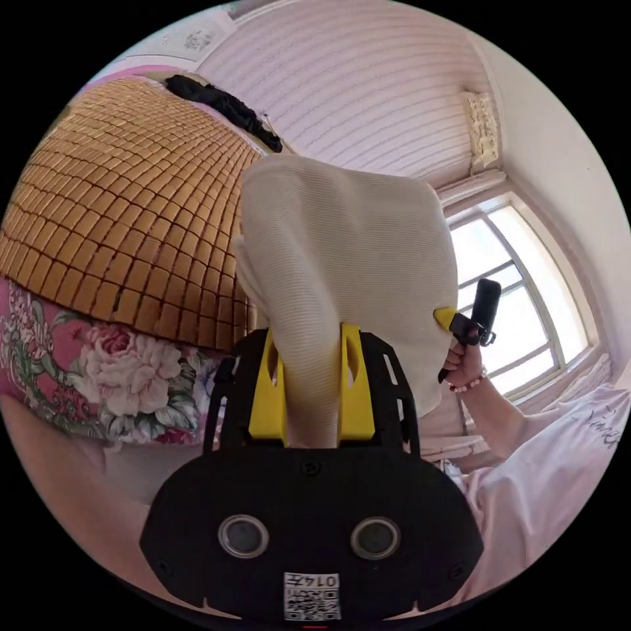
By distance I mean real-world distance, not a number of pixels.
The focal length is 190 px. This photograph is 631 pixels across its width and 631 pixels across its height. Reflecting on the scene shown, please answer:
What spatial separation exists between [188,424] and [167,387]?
1.69 inches

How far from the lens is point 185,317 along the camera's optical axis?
174 mm

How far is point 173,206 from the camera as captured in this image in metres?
0.183

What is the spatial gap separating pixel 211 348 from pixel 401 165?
219.9cm

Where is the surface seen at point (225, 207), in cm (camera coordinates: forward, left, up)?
(28.5, 17.4, 21.6)

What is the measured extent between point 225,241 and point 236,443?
293 mm

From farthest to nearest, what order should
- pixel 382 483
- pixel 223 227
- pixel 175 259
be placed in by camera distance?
pixel 223 227 → pixel 175 259 → pixel 382 483

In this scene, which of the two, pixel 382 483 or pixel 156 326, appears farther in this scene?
pixel 156 326

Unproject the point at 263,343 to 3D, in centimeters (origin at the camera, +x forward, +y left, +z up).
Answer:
(9.8, 2.9, -1.2)

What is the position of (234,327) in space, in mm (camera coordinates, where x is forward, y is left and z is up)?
(230, 108, -7)

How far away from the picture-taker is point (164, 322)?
0.150 m

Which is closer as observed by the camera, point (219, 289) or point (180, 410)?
point (180, 410)

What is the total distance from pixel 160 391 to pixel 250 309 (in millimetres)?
166

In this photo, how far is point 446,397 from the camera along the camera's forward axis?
1.338 m

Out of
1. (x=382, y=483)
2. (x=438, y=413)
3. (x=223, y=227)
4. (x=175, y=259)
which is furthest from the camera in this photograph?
(x=438, y=413)

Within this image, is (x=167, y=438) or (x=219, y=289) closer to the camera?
(x=167, y=438)

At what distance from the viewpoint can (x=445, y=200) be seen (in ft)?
4.897

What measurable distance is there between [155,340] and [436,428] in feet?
6.355

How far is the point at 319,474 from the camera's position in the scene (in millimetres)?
44

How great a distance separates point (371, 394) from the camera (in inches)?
2.92

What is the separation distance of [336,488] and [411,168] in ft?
7.595

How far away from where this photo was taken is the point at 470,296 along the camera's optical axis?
1443 millimetres

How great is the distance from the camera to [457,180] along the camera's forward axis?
139.8cm
